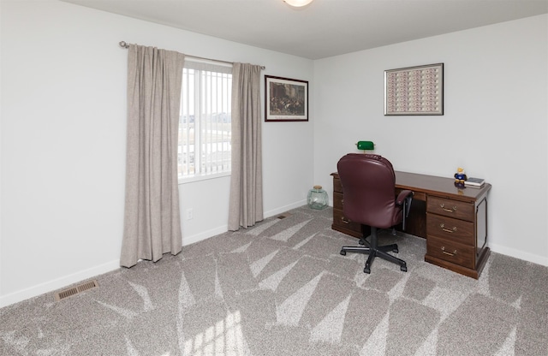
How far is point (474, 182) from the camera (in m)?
3.028
